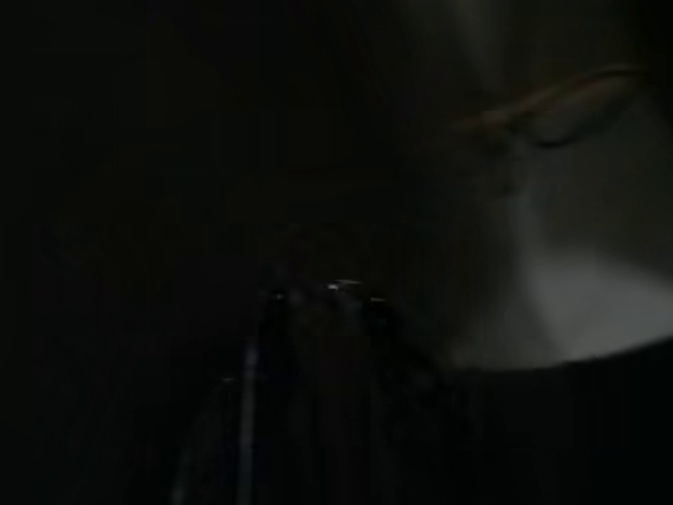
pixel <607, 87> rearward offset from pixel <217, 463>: 80.5 centimeters.
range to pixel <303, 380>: 8.3 centimeters.
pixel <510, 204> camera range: 81.3 centimeters.
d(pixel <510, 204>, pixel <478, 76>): 14.7 centimeters.
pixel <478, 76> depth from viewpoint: 79.6 centimeters.
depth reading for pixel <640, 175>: 90.1 centimeters.
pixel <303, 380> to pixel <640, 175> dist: 90.4 centimeters.
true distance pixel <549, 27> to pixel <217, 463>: 88.9 centimeters.
